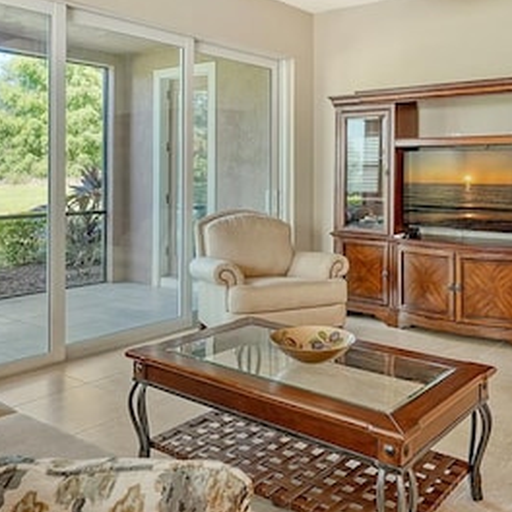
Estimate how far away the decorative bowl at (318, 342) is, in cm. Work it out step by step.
Edge pixels: (271, 340), (356, 340)
Actual size ≈ 36.6 cm
Apparent size = 356 - 271 = 85 px
Focal length ≈ 580 px
Distance = focal length × actual size / apparent size = 580 × 36.6 / 85 = 249.7 cm
